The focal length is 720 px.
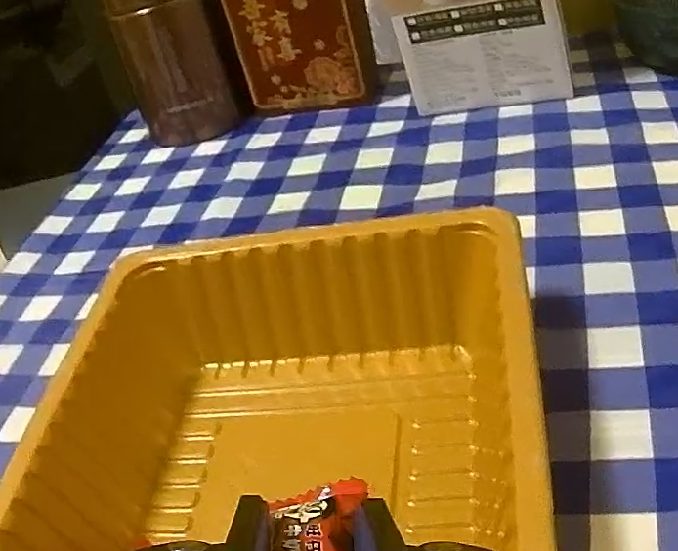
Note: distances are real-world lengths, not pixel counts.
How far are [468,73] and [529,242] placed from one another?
0.675 feet

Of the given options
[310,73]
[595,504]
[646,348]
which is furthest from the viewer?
[310,73]

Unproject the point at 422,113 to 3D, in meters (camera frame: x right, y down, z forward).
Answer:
(0.071, -0.137, 0.606)

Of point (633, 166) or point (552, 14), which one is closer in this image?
point (633, 166)

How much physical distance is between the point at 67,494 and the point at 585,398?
235 millimetres

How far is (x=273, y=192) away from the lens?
55.4 cm

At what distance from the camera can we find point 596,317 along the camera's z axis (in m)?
0.360

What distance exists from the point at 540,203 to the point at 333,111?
0.843 feet

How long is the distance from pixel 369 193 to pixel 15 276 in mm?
288

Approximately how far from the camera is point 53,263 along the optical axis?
21.66 inches

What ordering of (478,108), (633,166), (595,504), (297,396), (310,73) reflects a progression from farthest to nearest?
1. (310,73)
2. (478,108)
3. (633,166)
4. (297,396)
5. (595,504)

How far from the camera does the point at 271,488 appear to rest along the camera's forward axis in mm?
323

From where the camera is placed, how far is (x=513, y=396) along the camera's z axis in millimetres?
253

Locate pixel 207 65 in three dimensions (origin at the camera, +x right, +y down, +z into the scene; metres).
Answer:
(-0.118, -0.193, 0.644)

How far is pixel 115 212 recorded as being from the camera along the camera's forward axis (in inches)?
23.35

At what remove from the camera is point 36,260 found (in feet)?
1.837

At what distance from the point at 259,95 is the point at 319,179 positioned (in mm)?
153

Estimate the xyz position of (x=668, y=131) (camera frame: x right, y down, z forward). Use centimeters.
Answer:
(24.0, -10.9, 49.1)

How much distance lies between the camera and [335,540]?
0.125 m

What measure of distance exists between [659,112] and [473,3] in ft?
0.540

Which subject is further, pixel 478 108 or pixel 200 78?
pixel 200 78

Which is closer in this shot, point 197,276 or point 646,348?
point 646,348

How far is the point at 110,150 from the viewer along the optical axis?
2.336ft
